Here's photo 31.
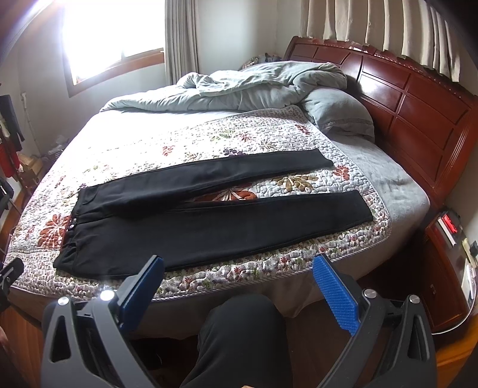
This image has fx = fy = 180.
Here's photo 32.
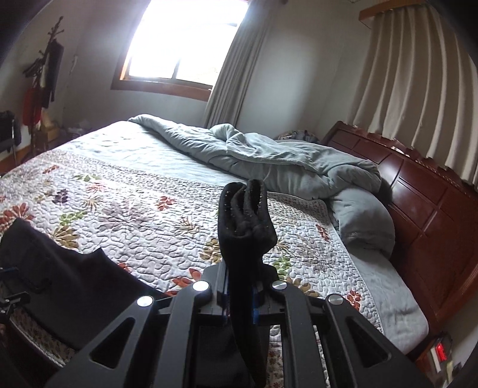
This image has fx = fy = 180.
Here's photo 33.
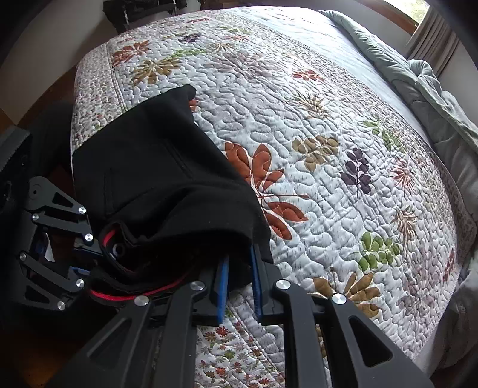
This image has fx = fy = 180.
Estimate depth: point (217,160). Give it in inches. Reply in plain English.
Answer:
The scene depth at point (217,160) is 8.4 in.
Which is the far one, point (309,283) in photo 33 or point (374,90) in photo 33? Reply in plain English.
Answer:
Comparing point (374,90) in photo 33 and point (309,283) in photo 33, the more distant object is point (374,90) in photo 33.
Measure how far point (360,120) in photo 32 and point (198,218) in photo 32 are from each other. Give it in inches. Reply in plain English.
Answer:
A straight line from point (360,120) in photo 32 to point (198,218) in photo 32 would be 59.0 in long.
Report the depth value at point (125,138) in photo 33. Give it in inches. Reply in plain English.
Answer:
Measured from the camera, point (125,138) in photo 33 is 8.7 in away.
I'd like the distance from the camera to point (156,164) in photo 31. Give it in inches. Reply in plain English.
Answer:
The scene depth at point (156,164) in photo 31 is 24.4 in.
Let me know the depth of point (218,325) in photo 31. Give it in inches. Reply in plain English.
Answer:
The range from the camera to point (218,325) in photo 31 is 10.3 in.
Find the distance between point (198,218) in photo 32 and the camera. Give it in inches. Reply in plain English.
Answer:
The distance between the lens and point (198,218) in photo 32 is 22.6 in.
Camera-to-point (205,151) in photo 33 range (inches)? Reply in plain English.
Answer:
The camera sees point (205,151) in photo 33 at a depth of 8.5 in.
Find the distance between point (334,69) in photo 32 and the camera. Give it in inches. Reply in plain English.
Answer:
The z-distance from the camera to point (334,69) in photo 32 is 68.8 in.
